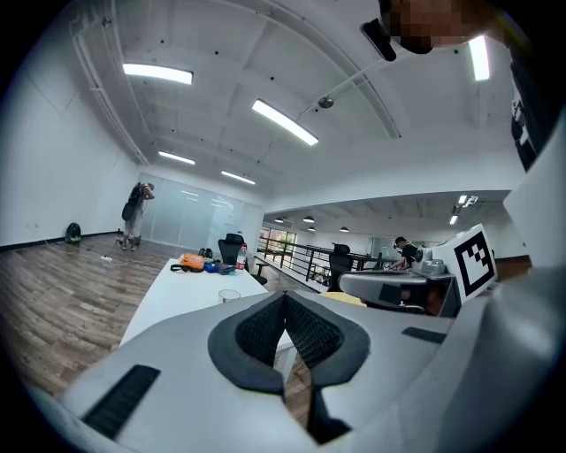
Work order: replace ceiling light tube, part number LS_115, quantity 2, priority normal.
Tell me how far into the scene point (335, 164) sits, measured from the camera. Answer: It's roughly 10.8 feet from the lens.
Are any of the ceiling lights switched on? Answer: Yes, several are lit.
how much deeper in the frame is point (253, 156) than point (187, 294) Answer: 13.2 feet behind.
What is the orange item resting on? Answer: The orange item is on the white table.
For my depth test, please say which of the cup at (229, 295) and point (235, 210) is the farther object. Answer: Point (235, 210) sits farther back.
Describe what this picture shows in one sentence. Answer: A fisheye view past a gripper's jaws shows an open office with a wood-look floor, a white table with small items, black office chairs and a few people.
i need the depth for point (366, 156) Answer: I'd say 8.3 feet.
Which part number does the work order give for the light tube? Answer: LS_115
